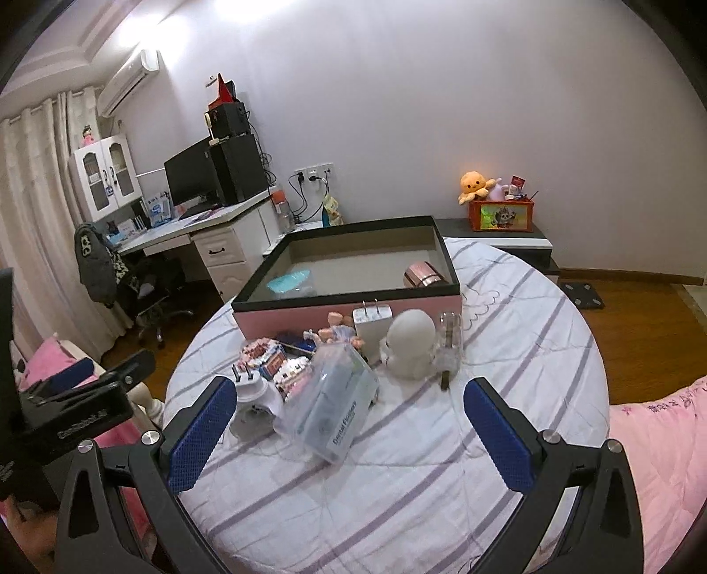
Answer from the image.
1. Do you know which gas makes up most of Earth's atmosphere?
Nitrogen
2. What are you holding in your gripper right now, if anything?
Nothing
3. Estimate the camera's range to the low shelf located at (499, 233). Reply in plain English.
It's roughly 115.9 cm from the lens.
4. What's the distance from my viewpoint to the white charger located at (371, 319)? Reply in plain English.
Close to 27.4 cm.
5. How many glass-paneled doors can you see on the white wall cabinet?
Two
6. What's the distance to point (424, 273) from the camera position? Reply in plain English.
Its depth is about 32.0 cm.
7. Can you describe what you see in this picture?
I see a bedroom with an open box and a cluster of small items on a striped bedspread, with a desk and monitor on the left and a low stand with toys on it against the wall.
